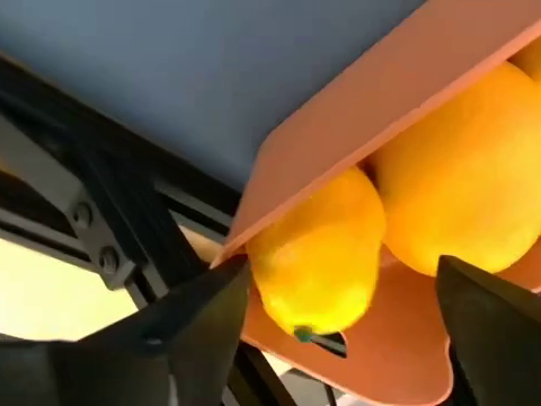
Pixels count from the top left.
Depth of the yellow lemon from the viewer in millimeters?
108 mm

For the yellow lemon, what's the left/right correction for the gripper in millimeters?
5 mm to the left

